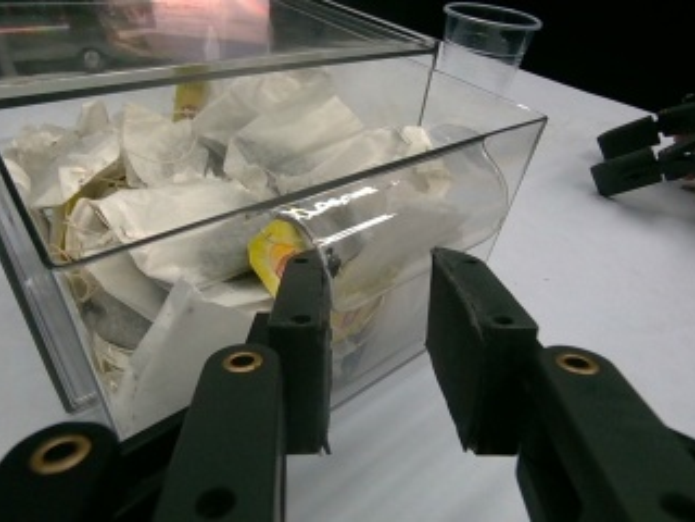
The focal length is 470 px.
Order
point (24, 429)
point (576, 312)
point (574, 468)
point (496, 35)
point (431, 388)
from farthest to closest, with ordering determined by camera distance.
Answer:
1. point (496, 35)
2. point (576, 312)
3. point (431, 388)
4. point (24, 429)
5. point (574, 468)

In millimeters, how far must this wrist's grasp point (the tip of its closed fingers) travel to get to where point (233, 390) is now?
57

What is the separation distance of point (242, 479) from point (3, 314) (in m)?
0.195

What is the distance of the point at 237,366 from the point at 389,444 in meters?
0.118

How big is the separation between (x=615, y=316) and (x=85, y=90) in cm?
25.0

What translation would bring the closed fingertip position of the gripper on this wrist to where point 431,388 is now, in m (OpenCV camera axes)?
(0.027, 0.044, 0.079)

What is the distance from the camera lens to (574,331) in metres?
0.230

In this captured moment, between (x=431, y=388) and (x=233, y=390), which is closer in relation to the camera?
(x=233, y=390)

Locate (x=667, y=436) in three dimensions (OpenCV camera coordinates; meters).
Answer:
(0.036, 0.020, 0.054)

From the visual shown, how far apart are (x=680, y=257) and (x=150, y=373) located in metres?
0.320

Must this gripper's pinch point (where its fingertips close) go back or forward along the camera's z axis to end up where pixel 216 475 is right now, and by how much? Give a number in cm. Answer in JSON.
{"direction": "back", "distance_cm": 6.5}

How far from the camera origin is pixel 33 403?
163 millimetres

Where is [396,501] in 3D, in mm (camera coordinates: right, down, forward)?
(16, 79, 155)

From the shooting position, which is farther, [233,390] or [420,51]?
[420,51]

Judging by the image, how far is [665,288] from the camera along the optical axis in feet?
0.880

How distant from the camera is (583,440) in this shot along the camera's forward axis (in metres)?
0.054

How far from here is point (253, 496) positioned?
47 mm

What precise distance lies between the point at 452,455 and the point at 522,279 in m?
0.120

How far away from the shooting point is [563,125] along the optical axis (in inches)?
17.92

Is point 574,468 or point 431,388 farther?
point 431,388

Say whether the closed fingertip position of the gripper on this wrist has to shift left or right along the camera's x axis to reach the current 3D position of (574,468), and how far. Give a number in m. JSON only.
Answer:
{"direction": "right", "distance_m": 0.020}

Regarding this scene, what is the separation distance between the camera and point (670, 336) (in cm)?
23.8

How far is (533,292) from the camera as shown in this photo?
0.250 m

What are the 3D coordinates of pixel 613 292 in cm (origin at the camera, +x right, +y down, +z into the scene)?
(14.5, 1.7, 25.9)

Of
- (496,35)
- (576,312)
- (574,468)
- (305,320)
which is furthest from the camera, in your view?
(496,35)

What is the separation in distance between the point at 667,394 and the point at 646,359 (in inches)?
0.76

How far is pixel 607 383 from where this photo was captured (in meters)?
0.064
